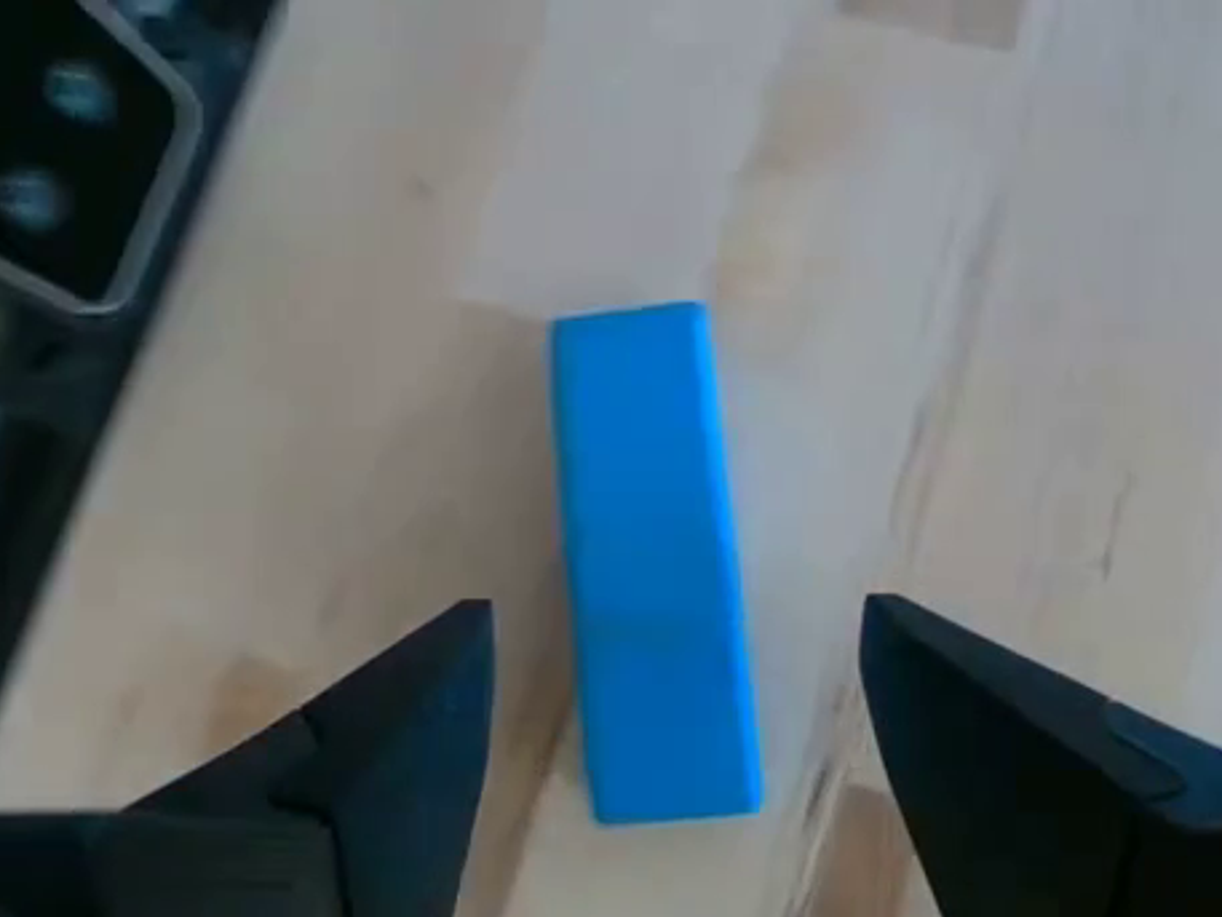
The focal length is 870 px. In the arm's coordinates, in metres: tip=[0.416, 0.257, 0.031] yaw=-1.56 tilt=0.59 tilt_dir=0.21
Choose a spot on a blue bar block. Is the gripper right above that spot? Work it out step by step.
Blue bar block: pixel (653, 557)
Going straight down, the gripper lands at: (694, 637)
Error right in the image ≈ -0.006 m
Error up in the image ≈ 0.012 m
Image right, in the arm's axes = (cos(yaw), sin(yaw)) = (cos(-1.56), sin(-1.56)) = (0.011, -1.000)
Image up, in the arm's axes = (-sin(yaw), cos(yaw)) = (1.000, 0.011)
Move = error right × image right + error up × image up = -0.006 × (0.011, -1.000) + 0.012 × (1.000, 0.011) = (0.012, 0.006) m
Goal = tip + move = (0.416, 0.257) + (0.012, 0.006) = (0.428, 0.263) m
Length of the move = √(0.012² + 0.006²) = 0.013 m
Lined up (within 0.02 m)? 0.013 < 0.02, so yes
